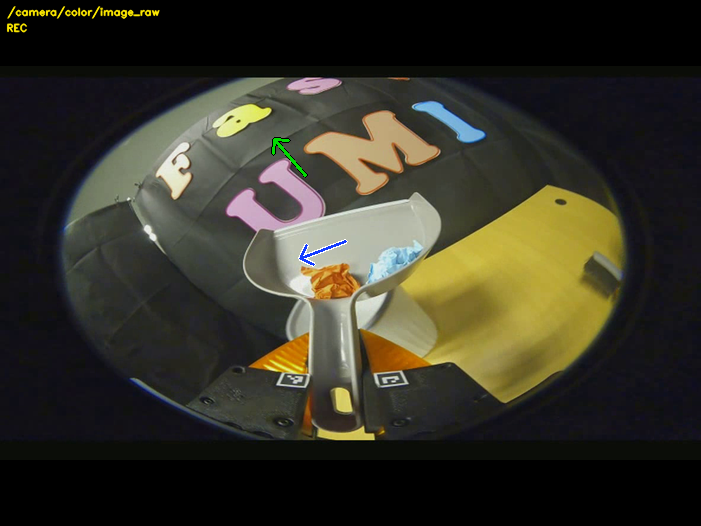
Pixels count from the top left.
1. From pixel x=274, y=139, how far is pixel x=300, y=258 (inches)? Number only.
16.6
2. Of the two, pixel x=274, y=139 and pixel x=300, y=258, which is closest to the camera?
pixel x=300, y=258
